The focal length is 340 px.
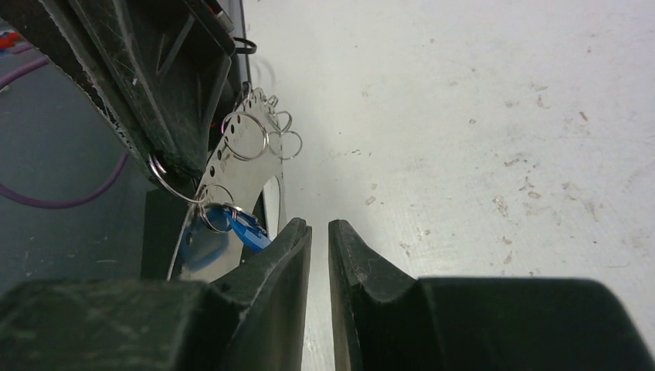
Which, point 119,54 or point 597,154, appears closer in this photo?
point 119,54

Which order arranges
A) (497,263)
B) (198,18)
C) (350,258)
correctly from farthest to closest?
(497,263) > (198,18) > (350,258)

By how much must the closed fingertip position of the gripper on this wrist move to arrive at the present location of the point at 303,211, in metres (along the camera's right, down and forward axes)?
(-0.020, 0.009, 0.197)

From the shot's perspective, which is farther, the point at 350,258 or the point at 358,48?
the point at 358,48

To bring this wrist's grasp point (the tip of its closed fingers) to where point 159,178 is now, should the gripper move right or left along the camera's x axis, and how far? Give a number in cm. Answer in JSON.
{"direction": "left", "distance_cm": 4.9}

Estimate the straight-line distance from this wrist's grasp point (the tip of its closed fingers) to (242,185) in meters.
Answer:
0.038

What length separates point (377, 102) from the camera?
399 millimetres

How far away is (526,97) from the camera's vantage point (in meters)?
0.367

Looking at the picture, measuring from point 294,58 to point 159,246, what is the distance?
0.294m

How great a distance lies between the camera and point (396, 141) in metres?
0.368

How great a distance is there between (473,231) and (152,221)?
1.094 feet

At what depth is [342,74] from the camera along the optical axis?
43.0 cm

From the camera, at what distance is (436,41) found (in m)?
0.430

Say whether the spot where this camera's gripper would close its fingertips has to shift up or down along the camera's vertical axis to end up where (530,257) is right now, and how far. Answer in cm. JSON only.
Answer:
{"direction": "down", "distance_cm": 4.5}

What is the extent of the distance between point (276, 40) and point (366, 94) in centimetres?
17.6

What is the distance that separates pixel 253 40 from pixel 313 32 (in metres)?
0.090

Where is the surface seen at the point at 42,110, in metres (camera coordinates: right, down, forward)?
(-0.423, -0.110, 0.495)

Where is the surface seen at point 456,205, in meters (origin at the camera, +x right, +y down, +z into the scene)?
(0.127, 0.020, 0.322)

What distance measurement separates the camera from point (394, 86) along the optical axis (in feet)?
1.332

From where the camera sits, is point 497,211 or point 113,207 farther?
point 113,207

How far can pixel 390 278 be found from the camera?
3.21 inches

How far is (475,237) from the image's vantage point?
30.4 cm

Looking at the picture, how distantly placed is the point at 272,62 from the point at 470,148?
11.21 inches

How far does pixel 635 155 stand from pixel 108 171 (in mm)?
577

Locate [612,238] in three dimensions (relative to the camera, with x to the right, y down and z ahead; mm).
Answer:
(247, 46, 285)

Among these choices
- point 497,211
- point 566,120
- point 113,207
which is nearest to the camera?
point 497,211

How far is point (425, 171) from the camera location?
0.344 meters
